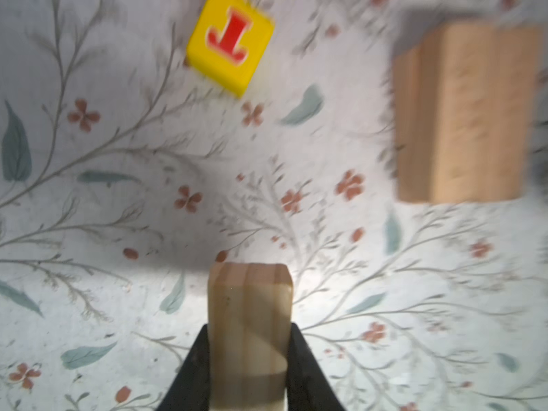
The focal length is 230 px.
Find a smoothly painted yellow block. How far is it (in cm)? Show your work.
Location: (233, 32)
Opposite edges: (196, 26), (260, 58)
Apparent size = sqrt((260 - 196)^2 + (58 - 26)^2) = 72 px
Physical size: about 2.9 cm
Distance = focal length * physical size / apparent size = 230 * 2.9 / 72 = 9.3 cm
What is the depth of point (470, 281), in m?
0.16
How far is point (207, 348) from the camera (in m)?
0.08
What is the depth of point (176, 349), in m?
0.14
